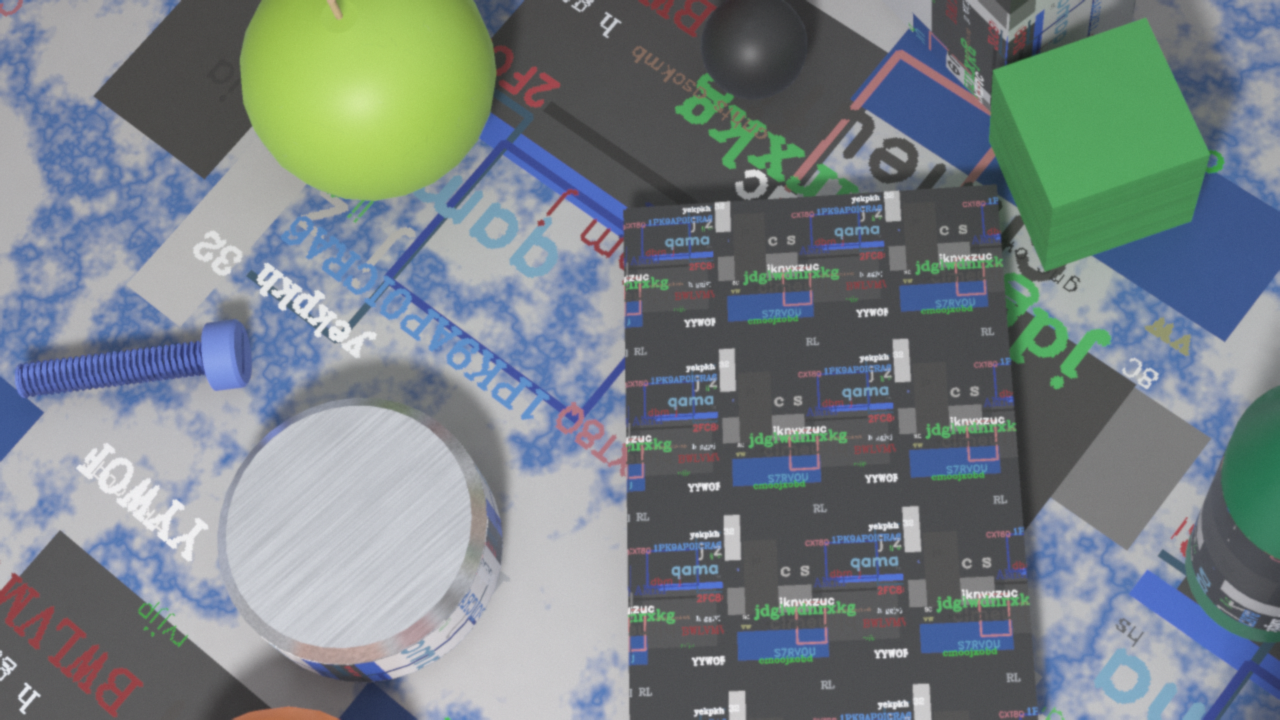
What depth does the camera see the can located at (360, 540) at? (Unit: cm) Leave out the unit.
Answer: 66.2
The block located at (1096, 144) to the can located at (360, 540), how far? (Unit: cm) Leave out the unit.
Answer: 25.5
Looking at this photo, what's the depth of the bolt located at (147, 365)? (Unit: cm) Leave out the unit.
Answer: 71.3
